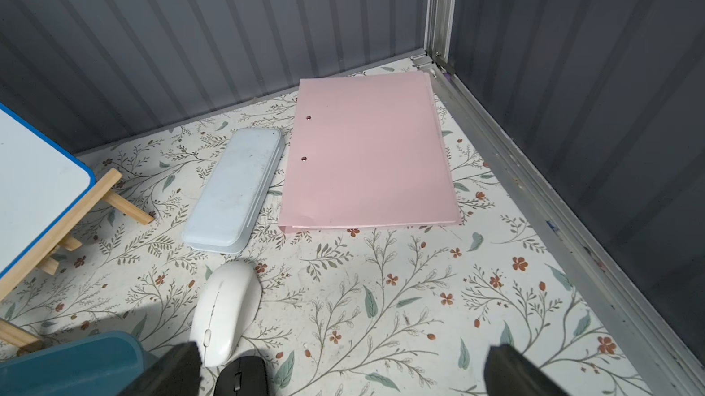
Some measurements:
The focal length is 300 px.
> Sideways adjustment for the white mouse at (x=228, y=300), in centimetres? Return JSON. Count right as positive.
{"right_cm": -13.5}
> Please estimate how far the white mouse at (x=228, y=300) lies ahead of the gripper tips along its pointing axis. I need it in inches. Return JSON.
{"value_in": 7.5}
